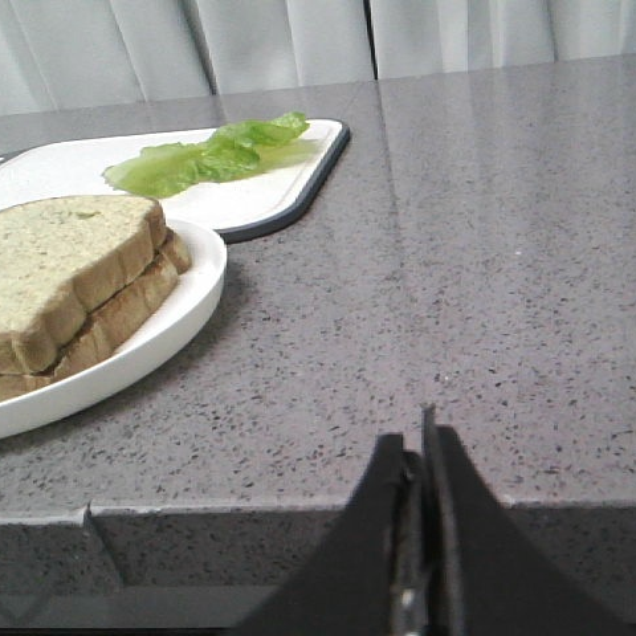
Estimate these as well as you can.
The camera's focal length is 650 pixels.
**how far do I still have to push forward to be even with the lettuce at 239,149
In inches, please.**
15.1 in

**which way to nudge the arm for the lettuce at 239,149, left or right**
Left

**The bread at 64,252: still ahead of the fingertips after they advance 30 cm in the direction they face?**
No

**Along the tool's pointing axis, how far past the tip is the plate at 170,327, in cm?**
15.1 cm

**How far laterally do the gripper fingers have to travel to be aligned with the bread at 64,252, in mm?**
Left by 161 mm

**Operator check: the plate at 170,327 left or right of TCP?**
Left

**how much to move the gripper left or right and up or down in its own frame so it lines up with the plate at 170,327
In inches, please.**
Left by 4.0 in / down by 1.3 in

